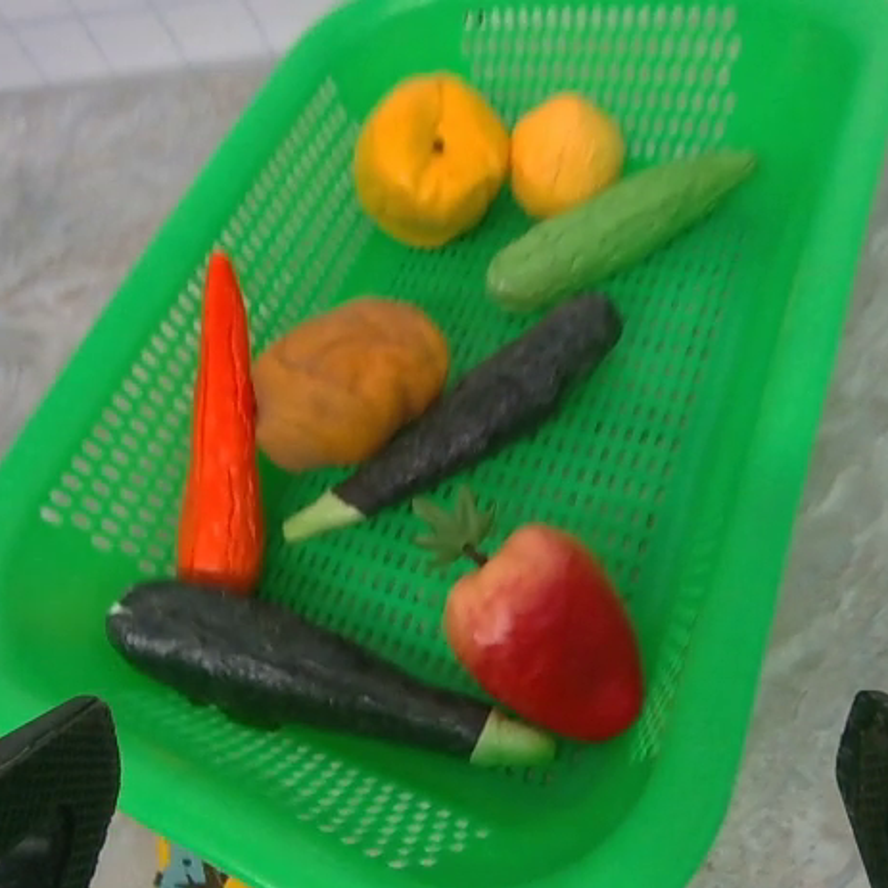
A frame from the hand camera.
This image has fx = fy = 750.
If every pixel's x is replaced by image width minus x, does the carrot seen at column 221, row 532 then sit to the right or left of the cucumber seen at column 572, row 250?
Answer: right
If you're looking at the carrot seen at column 221, row 532 in the image and want to look at the cucumber seen at column 572, row 250 next, which way do you shift your gaze, right or left?
Answer: right
If this photo were flipped left to right, which half would the part of the green basket seen at column 674, row 459 appear in, left or right?
Answer: left
